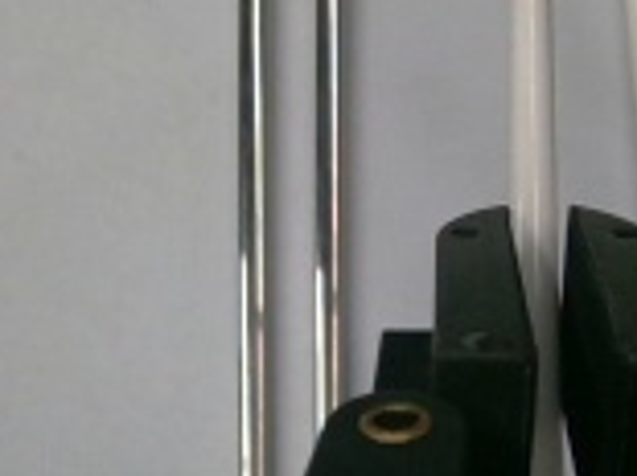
Give me the range from the camera to the spot at pixel (236, 453). Answer in inches. Roughly is fine. Leave out the unit.
6
Estimate how far from the lens the spot at pixel (133, 305) is. Answer in inches. Roughly is fine. Leave out the unit.
6
Estimate the distance between the camera and the spot at pixel (388, 133). Answer in inches. Roughly is fine. Leave out the unit.
7
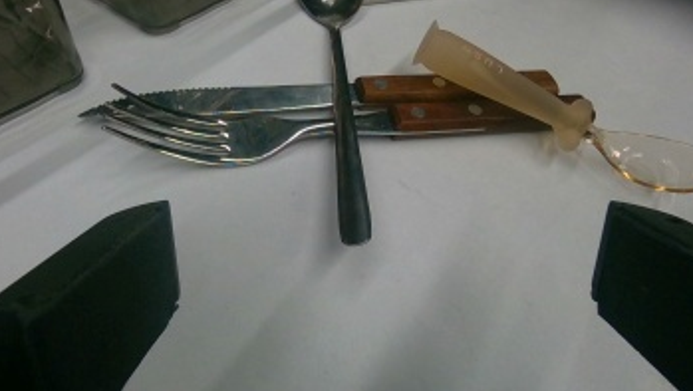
Give me the range from the camera to the spoon at (342, 98). Answer in inches. Roughly is fine. Leave out the unit.
7
Estimate how far from the lens the spot at pixel (231, 133) is. Answer in inches. Roughly is fine. Leave out the unit.
6
Estimate the distance between the camera and the spot at pixel (326, 227). Answer in inches. Roughly is fine. Leave out the unit.
6
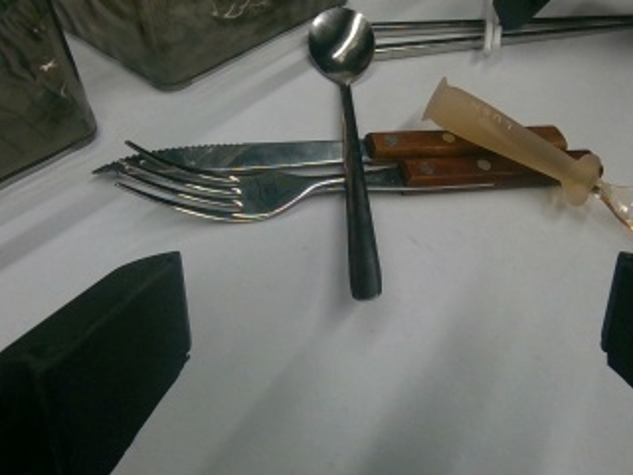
Give me the range from the camera to the fork at (224, 189). Answer in inches. Roughly is fine. Leave out the unit.
7
Estimate how far from the lens the translucent spoon at (533, 149) is. Answer in inches. Roughly is fine. Leave out the unit.
7
Estimate the distance between the camera and the spot at pixel (194, 317). Answer in inches. Roughly is fine. Leave out the unit.
6
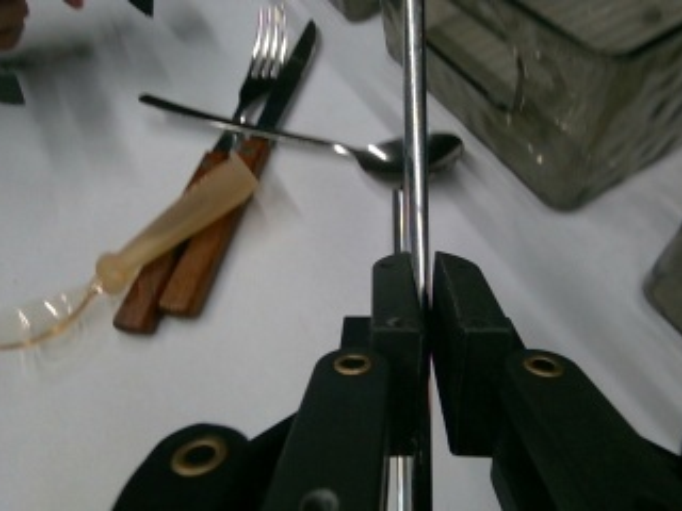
Give me the range from the camera to the metal chopstick at (412, 128). Answer in inches. Roughly is fine. Leave out the unit.
4
Estimate how far from the lens the spot at pixel (269, 218) is. Answer in inches. Roughly is fine. Leave out the unit.
9
Estimate the distance between the camera and the spot at pixel (463, 424). Answer in inches. Roughly is fine. Leave out the unit.
3
